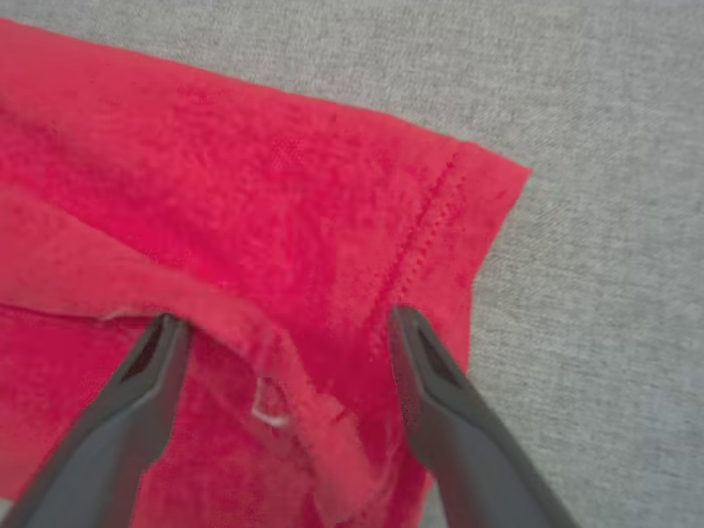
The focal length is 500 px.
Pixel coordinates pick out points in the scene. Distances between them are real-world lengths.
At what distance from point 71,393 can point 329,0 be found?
0.14m

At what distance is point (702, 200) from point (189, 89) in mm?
139

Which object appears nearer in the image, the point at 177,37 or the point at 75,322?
the point at 75,322

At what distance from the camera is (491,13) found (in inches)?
6.06

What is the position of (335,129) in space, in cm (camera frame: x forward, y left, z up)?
(13.1, 0.4, 3.5)

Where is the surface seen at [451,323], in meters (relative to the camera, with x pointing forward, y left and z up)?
(0.126, -0.024, -0.015)

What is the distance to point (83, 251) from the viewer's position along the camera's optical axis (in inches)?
4.92

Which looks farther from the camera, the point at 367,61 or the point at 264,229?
the point at 367,61

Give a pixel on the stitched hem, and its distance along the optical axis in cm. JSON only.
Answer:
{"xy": [423, 232], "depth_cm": 12.6}

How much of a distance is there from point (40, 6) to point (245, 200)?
11.0cm

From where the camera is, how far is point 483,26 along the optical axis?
0.501 ft

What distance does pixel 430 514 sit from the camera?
12.3cm

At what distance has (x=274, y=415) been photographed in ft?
0.40

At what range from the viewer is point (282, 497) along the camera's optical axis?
0.393ft

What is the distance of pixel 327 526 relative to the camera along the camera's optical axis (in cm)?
11.7

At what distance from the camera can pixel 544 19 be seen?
15.3 cm

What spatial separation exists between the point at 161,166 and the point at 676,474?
0.15 meters

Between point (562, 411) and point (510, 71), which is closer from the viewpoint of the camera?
point (562, 411)
